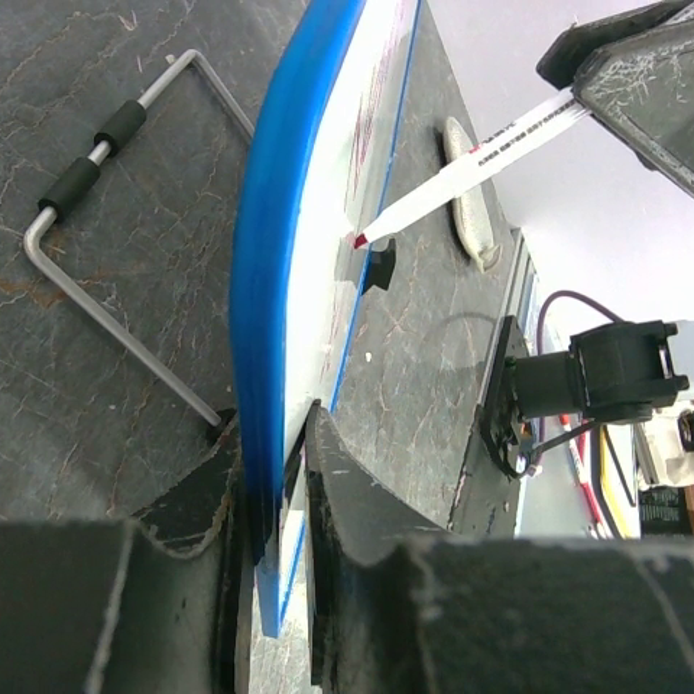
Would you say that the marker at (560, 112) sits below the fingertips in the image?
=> No.
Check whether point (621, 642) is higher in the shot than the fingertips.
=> No.
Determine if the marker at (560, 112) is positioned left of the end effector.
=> no
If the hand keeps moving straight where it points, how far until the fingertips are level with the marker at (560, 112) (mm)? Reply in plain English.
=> That'd be 74 mm.
